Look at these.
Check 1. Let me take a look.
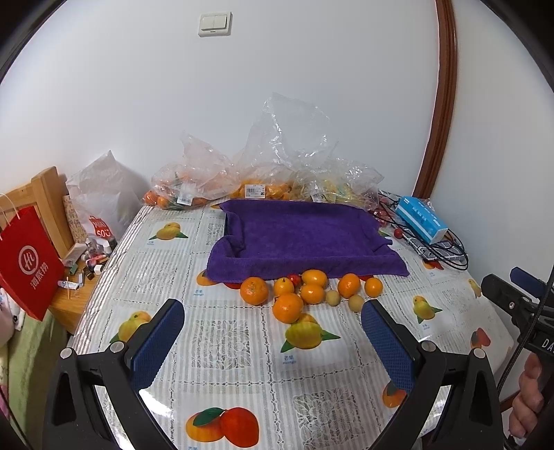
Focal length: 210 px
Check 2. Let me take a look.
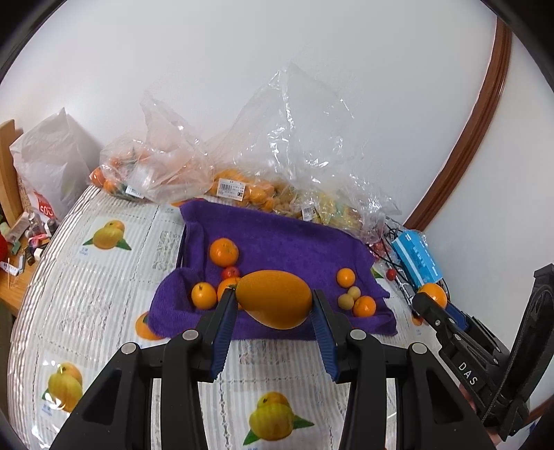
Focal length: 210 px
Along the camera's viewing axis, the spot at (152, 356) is 6.4 centimeters out.
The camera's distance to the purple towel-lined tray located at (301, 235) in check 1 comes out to 45.9 centimeters.
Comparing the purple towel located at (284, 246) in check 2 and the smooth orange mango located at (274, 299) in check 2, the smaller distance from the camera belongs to the smooth orange mango.
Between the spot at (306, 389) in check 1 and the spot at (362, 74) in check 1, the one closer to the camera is the spot at (306, 389) in check 1.
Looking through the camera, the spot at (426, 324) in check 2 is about 36.8 centimeters away.
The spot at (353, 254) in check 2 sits 41.6 centimeters from the camera.
